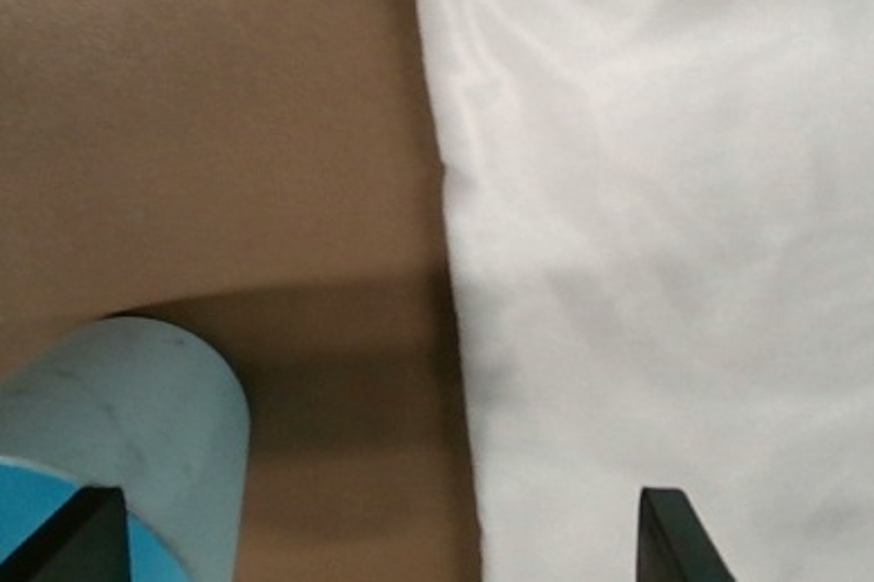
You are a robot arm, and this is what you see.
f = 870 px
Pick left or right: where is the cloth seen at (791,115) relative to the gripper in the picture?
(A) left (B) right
(B)
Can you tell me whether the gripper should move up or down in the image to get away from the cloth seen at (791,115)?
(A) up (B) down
(B)
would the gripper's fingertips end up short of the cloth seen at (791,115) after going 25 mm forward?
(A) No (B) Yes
(B)
